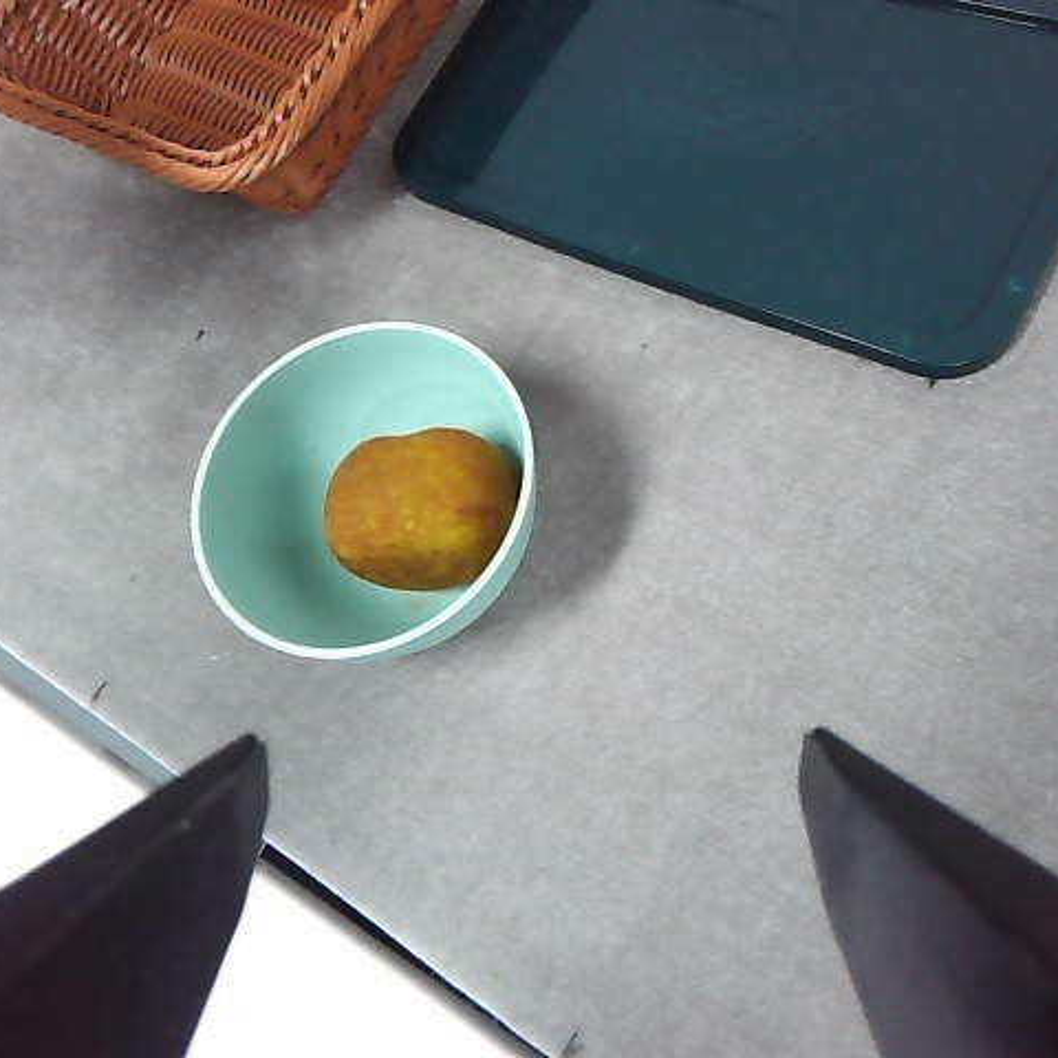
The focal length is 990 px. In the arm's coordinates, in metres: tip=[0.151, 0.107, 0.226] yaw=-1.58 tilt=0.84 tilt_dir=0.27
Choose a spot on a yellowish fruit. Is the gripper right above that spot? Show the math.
Yellowish fruit: pixel (419, 508)
Spot straight below the gripper: (730, 894)
Offset right in the picture ≈ -0.087 m
Offset up in the picture ≈ 0.118 m
Picture right, in the arm's axes = (cos(yaw), sin(yaw)) = (cos(-1.58), sin(-1.58)) = (-0.009, -1.000)
Picture up, in the arm's axes = (-sin(yaw), cos(yaw)) = (1.000, -0.009)
Move = offset right × picture right + offset up × picture up = -0.087 × (-0.009, -1.000) + 0.118 × (1.000, -0.009) = (0.119, 0.086) m
Target = tip + move = (0.151, 0.107) + (0.119, 0.086) = (0.270, 0.193) m
Distance to move = √(0.119² + 0.086²) = 0.147 m
Lined up (within 0.02 m)? 0.147 ≥ 0.02, so no
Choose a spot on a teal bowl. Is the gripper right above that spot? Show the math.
Teal bowl: pixel (263, 516)
Spot straight below the gripper: (730, 894)
Offset right in the picture ≈ -0.152 m
Offset up in the picture ≈ 0.128 m
Picture right, in the arm's axes = (cos(yaw), sin(yaw)) = (cos(-1.58), sin(-1.58)) = (-0.009, -1.000)
Picture up, in the arm's axes = (-sin(yaw), cos(yaw)) = (1.000, -0.009)
Move = offset right × picture right + offset up × picture up = -0.152 × (-0.009, -1.000) + 0.128 × (1.000, -0.009) = (0.129, 0.151) m
Target = tip + move = (0.151, 0.107) + (0.129, 0.151) = (0.280, 0.258) m
Distance to move = √(0.129² + 0.151²) = 0.199 m
Lined up (within 0.02 m)? 0.199 ≥ 0.02, so no
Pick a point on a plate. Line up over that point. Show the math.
Plate: pixel (783, 155)
Spot straight below the gripper: (730, 894)
Offset right in the picture ≈ 0.043 m
Offset up in the picture ≈ 0.270 m
Picture right, in the arm's axes = (cos(yaw), sin(yaw)) = (cos(-1.58), sin(-1.58)) = (-0.009, -1.000)
Picture up, in the arm's axes = (-sin(yaw), cos(yaw)) = (1.000, -0.009)
Move = offset right × picture right + offset up × picture up = 0.043 × (-0.009, -1.000) + 0.270 × (1.000, -0.009) = (0.270, -0.045) m
Target = tip + move = (0.151, 0.107) + (0.270, -0.045) = (0.421, 0.062) m
Distance to move = √(0.270² + (-0.045)²) = 0.274 m
Lined up to begin with (within 0.02 m)? 0.274 ≥ 0.02, so no
